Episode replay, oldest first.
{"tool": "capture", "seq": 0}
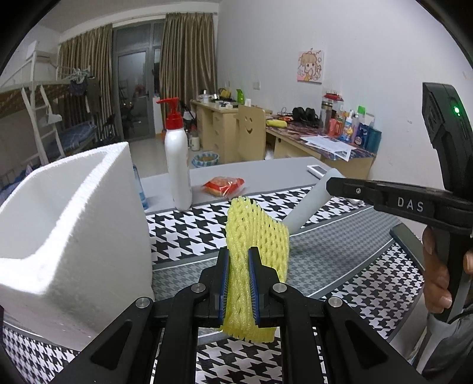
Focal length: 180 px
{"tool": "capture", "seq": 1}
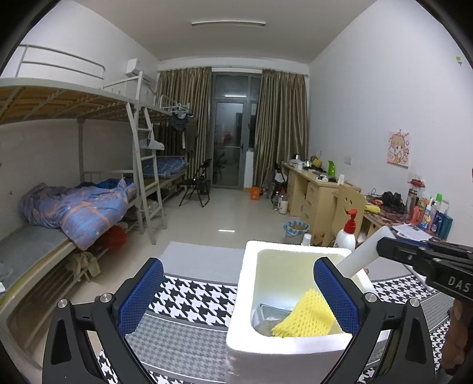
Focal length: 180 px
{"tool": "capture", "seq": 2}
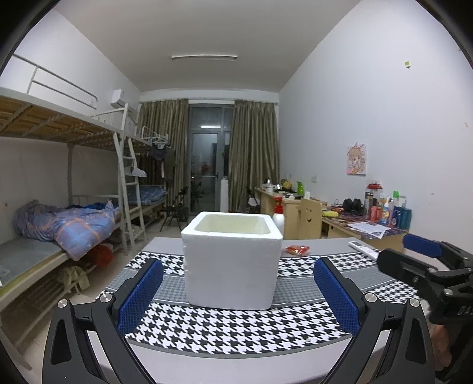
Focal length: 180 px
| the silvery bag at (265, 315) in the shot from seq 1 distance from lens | 0.3 m |
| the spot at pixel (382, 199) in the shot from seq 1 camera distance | 1.2 m |
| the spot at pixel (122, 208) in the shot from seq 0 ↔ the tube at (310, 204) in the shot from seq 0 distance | 0.2 m |
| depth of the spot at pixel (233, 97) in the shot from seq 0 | 2.5 m |
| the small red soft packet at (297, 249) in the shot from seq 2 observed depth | 0.6 m |
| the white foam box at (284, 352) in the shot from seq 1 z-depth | 0.1 m |
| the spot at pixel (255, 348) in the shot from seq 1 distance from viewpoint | 0.1 m |
